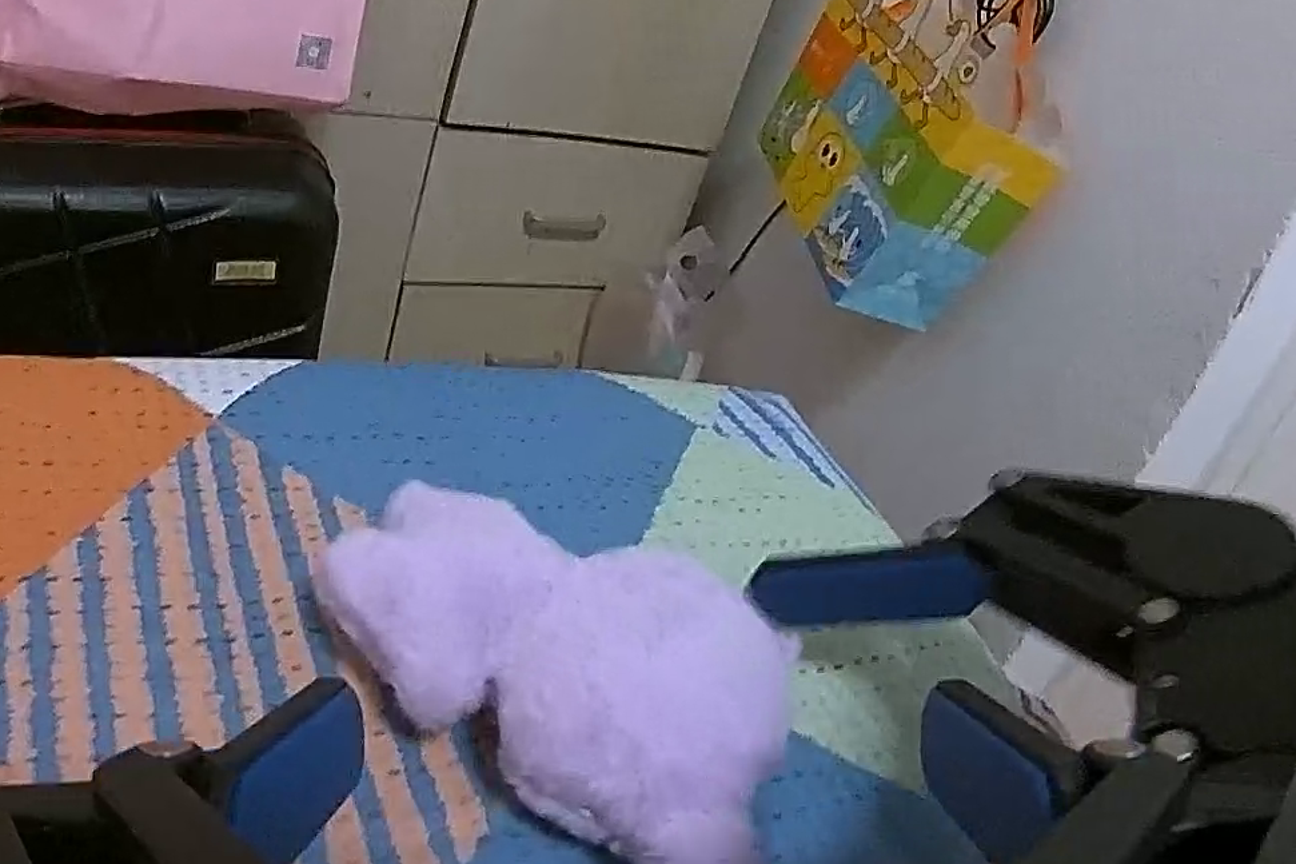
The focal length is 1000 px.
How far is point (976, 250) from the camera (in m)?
0.756
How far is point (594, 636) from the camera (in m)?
0.192
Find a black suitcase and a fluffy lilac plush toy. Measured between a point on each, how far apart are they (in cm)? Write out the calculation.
Black suitcase: at (47, 229), depth ~ 60.4 cm
Fluffy lilac plush toy: at (633, 681), depth ~ 18.5 cm
Difference in the image plane ~ 46.1 cm
Depth difference = 60.4 - 18.5 = 41.9 cm
Total distance = sqrt(difference in the image plane**2 + depth difference**2) = sqrt(46.1**2 + 41.9**2) = 62.3 cm
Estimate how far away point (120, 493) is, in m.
0.227
